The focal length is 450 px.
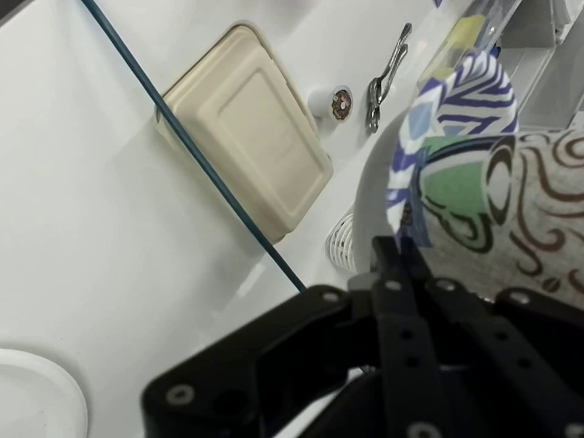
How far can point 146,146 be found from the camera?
0.468 m

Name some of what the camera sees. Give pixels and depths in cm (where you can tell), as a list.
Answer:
- plate [467, 109]: 19.7 cm
- clamshell box [272, 143]: 48.8 cm
- cable [210, 170]

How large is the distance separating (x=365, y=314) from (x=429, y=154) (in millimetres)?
85

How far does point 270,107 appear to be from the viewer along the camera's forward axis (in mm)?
476

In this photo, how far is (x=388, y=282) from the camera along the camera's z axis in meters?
0.128

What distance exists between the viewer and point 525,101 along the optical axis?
0.880 meters

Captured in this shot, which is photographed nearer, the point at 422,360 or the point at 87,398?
the point at 422,360

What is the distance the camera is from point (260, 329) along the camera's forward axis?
106 mm

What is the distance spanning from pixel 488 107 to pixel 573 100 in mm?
793

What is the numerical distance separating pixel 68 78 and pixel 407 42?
0.542m

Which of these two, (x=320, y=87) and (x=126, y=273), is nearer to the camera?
(x=126, y=273)

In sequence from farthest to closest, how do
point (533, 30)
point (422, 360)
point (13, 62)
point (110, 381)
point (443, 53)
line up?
point (533, 30)
point (443, 53)
point (110, 381)
point (13, 62)
point (422, 360)

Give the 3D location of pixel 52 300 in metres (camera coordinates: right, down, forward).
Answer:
(-0.230, 0.078, 0.440)

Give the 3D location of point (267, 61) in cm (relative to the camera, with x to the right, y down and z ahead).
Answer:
(-2.4, -16.2, 46.0)

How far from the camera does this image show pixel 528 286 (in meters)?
0.146

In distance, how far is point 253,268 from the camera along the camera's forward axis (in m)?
0.614

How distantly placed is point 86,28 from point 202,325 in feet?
1.167

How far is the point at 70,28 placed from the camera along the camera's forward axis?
395mm
